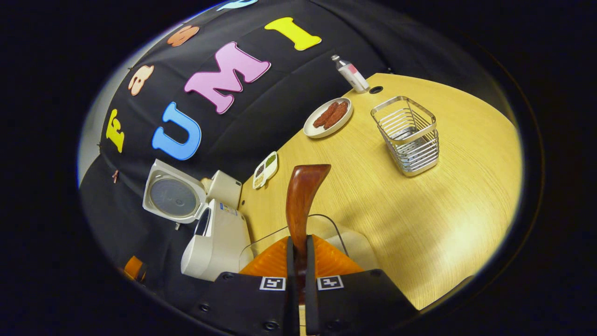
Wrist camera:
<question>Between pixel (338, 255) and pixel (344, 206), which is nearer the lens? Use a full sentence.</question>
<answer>Weighing pixel (344, 206) against pixel (338, 255) for camera distance, the nearer is pixel (338, 255).</answer>
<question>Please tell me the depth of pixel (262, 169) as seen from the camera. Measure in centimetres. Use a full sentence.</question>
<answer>In camera coordinates, pixel (262, 169) has a depth of 61.8 cm.</answer>
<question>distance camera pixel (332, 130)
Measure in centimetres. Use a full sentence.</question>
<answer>The distance from the camera to pixel (332, 130) is 40.3 cm.</answer>
